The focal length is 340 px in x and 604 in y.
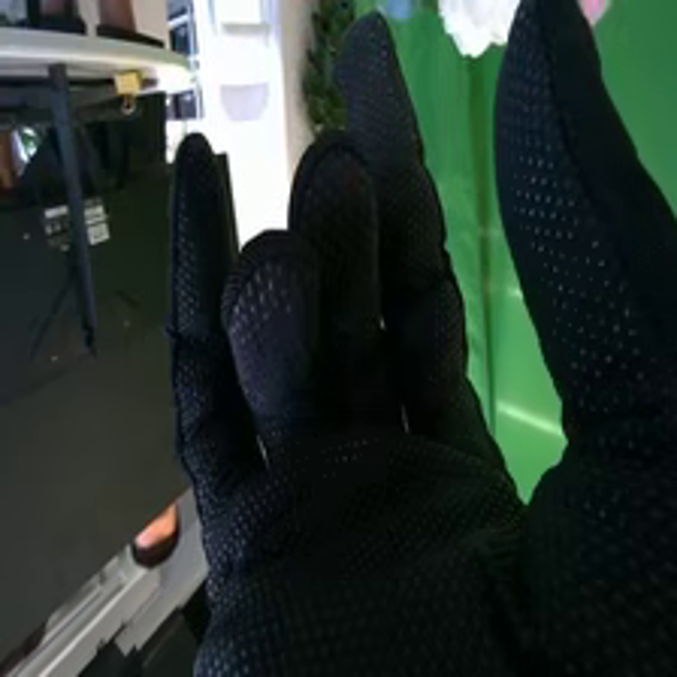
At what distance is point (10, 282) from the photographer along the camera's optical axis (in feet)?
1.592

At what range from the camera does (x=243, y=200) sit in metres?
3.620

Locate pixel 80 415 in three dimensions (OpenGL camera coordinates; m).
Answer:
(-0.431, -0.074, -0.557)

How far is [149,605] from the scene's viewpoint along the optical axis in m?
2.945

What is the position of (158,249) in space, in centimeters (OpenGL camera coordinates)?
(-34.5, 9.1, -64.0)

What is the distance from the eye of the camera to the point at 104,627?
2784 millimetres

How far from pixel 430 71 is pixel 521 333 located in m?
0.441

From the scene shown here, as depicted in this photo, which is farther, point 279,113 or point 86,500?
point 279,113

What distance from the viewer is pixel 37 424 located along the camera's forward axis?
0.515m

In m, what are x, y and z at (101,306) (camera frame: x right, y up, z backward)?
(-0.410, 0.028, -0.577)

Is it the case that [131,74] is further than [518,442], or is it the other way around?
[518,442]

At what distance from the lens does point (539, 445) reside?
0.873 meters

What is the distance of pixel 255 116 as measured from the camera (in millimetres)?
3178

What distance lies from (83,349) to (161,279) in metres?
0.142

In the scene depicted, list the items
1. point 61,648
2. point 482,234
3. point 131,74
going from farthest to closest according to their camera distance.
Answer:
point 61,648 > point 482,234 > point 131,74

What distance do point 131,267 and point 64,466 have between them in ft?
0.688

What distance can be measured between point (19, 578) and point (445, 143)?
3.166 ft

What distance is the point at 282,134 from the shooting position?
10.653 ft

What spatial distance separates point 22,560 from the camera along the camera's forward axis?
513mm

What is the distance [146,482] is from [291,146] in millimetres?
2892

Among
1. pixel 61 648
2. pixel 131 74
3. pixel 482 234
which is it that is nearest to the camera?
pixel 131 74

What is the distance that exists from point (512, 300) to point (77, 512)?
94.2cm
